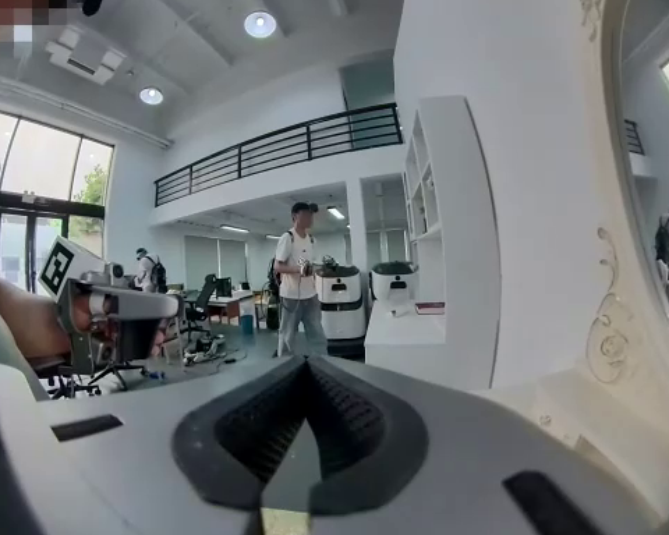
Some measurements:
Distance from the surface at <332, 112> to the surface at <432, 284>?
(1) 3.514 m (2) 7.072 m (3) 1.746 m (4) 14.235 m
(1)
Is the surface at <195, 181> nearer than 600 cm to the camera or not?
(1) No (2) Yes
(2)
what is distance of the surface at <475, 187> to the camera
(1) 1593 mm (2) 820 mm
(2)
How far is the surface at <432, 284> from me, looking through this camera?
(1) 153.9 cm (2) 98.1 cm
(1)
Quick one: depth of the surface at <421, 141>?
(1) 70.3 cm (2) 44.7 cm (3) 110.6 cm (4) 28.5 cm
(3)
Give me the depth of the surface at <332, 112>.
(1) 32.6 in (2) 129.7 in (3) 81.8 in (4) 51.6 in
(2)
